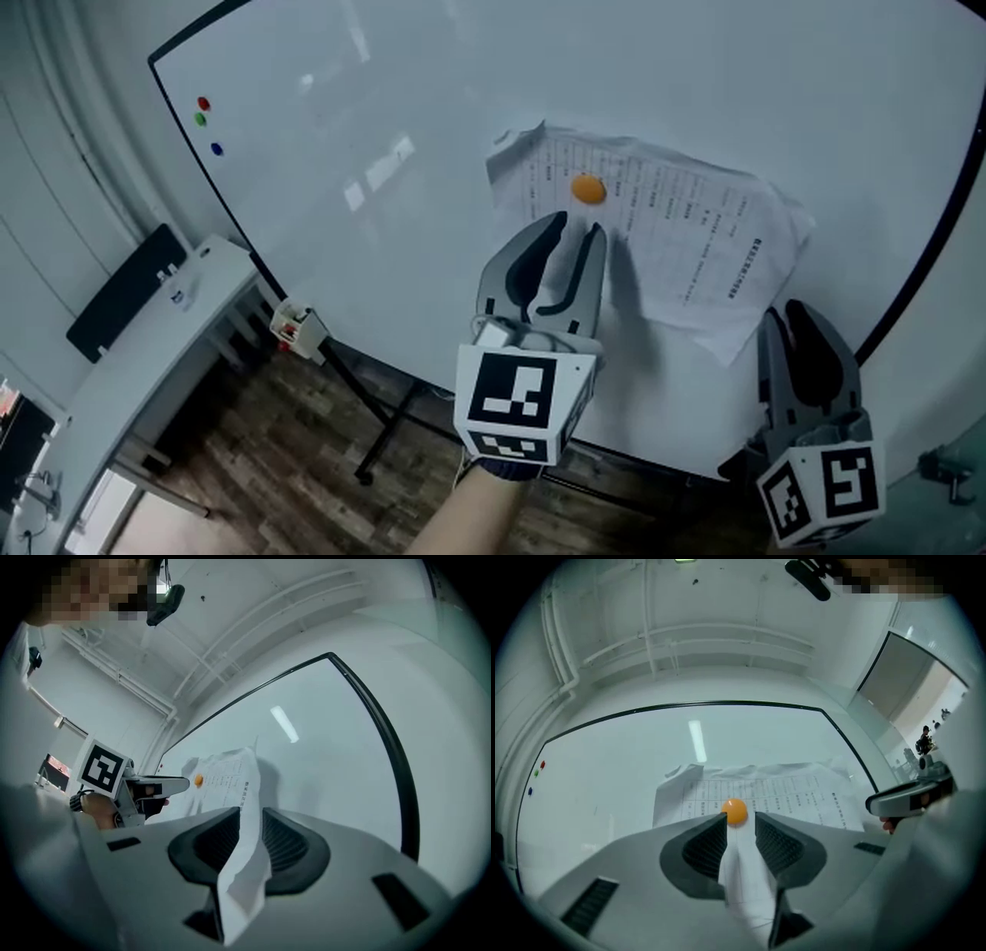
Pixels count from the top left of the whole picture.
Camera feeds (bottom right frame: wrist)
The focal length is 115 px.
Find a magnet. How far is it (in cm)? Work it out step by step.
Location: (735, 811)
Edge pixels: (728, 799), (742, 824)
Size in the image = sqrt((742 - 728)^2 + (824 - 799)^2) = 29 px
True size: about 3.3 cm
Depth = focal length * true size / size in the image = 115 * 3.3 / 29 = 13.1 cm
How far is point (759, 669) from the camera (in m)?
1.538
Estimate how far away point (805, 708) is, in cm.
31.5
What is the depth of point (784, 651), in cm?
132.3
